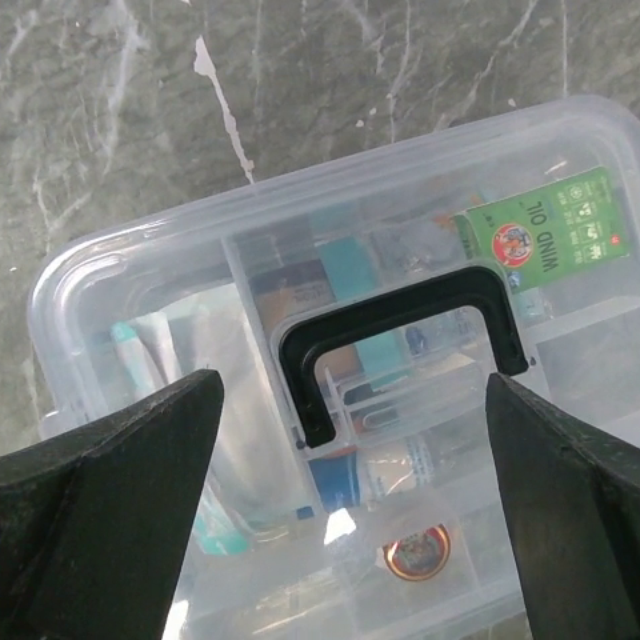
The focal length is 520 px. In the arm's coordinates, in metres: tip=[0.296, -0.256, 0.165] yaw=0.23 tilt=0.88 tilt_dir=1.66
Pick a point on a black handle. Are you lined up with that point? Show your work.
Black handle: pixel (395, 308)
Where the gripper would land if lowered vertically: (367, 381)
Gap right in the image ≈ 0.009 m
Gap up in the image ≈ 0.024 m
Image right, in the arm's axes = (cos(yaw), sin(yaw)) = (cos(0.23), sin(0.23)) = (0.974, 0.228)
Image up, in the arm's axes = (-sin(yaw), cos(yaw)) = (-0.228, 0.974)
Move = gap right · image right + gap up · image up = 0.009 · (0.974, 0.228) + 0.024 · (-0.228, 0.974) = (0.003, 0.025) m
Target = tip + move = (0.296, -0.256) + (0.003, 0.025) = (0.299, -0.231) m
Distance to move = √(0.003² + 0.025²) = 0.025 m
Lined up (within 0.02 m)? 0.025 ≥ 0.02, so no
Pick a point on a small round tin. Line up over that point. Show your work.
Small round tin: pixel (415, 551)
Where the gripper would land if lowered vertically: (367, 381)
Gap right in the image ≈ 0.021 m
Gap up in the image ≈ -0.067 m
Image right, in the arm's axes = (cos(yaw), sin(yaw)) = (cos(0.23), sin(0.23)) = (0.974, 0.228)
Image up, in the arm's axes = (-sin(yaw), cos(yaw)) = (-0.228, 0.974)
Move = gap right · image right + gap up · image up = 0.021 · (0.974, 0.228) + (-0.067) · (-0.228, 0.974) = (0.036, -0.060) m
Target = tip + move = (0.296, -0.256) + (0.036, -0.060) = (0.332, -0.316) m
Distance to move = √(0.036² + (-0.060)²) = 0.070 m
Lined up before the move (within 0.02 m)? 0.070 ≥ 0.02, so no
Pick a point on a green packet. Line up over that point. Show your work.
Green packet: pixel (547, 240)
Where the gripper would land if lowered vertically: (367, 381)
Gap right in the image ≈ 0.065 m
Gap up in the image ≈ 0.049 m
Image right, in the arm's axes = (cos(yaw), sin(yaw)) = (cos(0.23), sin(0.23)) = (0.974, 0.228)
Image up, in the arm's axes = (-sin(yaw), cos(yaw)) = (-0.228, 0.974)
Move = gap right · image right + gap up · image up = 0.065 · (0.974, 0.228) + 0.049 · (-0.228, 0.974) = (0.052, 0.063) m
Target = tip + move = (0.296, -0.256) + (0.052, 0.063) = (0.348, -0.193) m
Distance to move = √(0.052² + 0.063²) = 0.082 m
Lined up before the move (within 0.02 m)? 0.082 ≥ 0.02, so no
